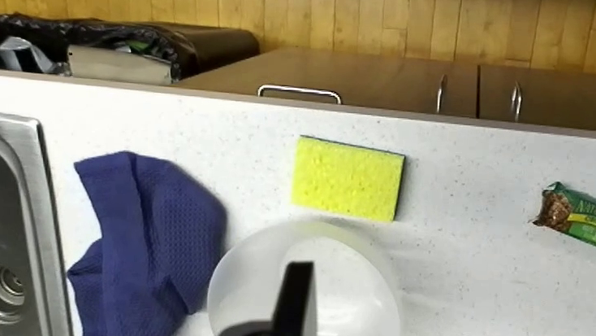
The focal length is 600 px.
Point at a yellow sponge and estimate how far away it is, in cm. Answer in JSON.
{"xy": [346, 175], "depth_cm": 61.1}
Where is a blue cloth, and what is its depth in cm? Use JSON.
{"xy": [140, 275], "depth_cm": 65.2}
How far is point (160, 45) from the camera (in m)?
1.042
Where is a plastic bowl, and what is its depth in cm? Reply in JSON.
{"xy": [356, 305], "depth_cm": 67.3}
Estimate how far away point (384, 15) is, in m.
1.381
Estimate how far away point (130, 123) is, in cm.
64.5
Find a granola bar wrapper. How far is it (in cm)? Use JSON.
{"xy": [580, 216], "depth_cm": 59.5}
